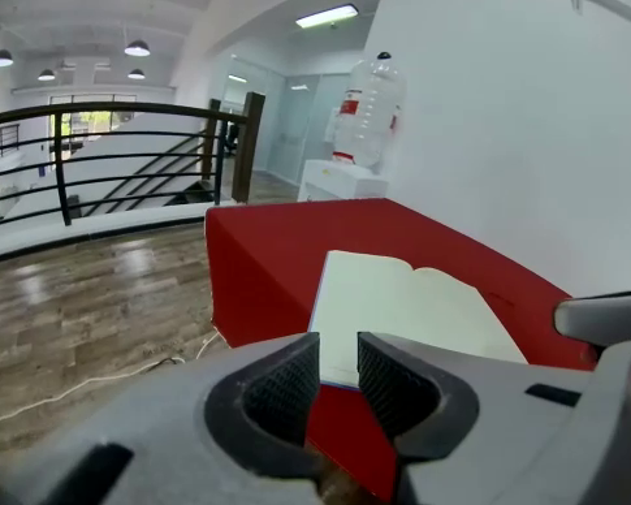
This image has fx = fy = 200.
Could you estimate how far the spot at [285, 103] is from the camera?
3.9 m
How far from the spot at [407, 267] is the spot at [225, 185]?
3.5 m
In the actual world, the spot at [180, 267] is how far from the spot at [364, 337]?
1.5 m
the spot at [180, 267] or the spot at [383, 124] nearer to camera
the spot at [383, 124]
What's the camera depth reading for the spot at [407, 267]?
0.3 m
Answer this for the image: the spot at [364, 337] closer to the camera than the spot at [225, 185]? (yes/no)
yes
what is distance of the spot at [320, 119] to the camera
3.4 m
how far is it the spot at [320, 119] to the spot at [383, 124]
3.4 m
